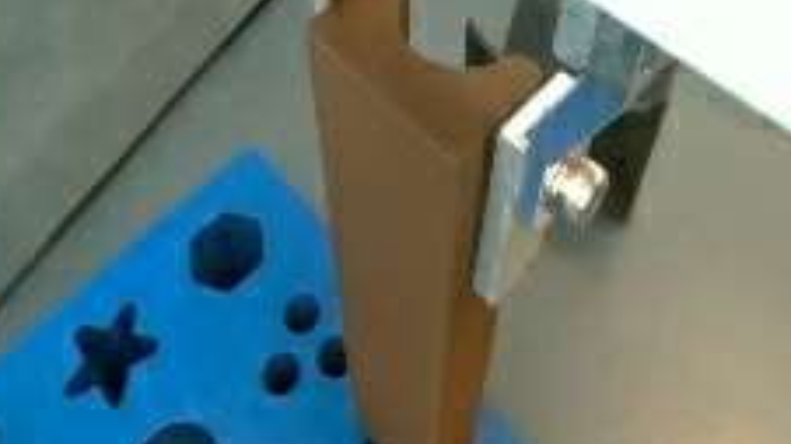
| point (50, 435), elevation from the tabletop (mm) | 49 |
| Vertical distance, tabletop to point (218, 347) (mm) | 49 |
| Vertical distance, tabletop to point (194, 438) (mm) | 37 |
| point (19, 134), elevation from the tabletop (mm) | 42 |
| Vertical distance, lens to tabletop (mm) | 274 |
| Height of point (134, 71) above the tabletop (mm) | 27 |
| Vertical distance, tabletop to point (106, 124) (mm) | 20 |
